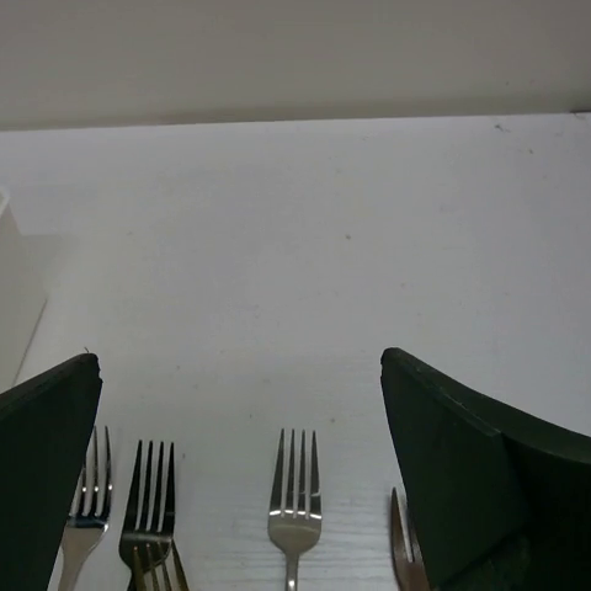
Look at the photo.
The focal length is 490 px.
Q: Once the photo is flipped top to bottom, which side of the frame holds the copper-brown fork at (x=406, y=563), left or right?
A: right
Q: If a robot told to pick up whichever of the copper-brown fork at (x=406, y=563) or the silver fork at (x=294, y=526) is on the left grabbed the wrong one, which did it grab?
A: the copper-brown fork
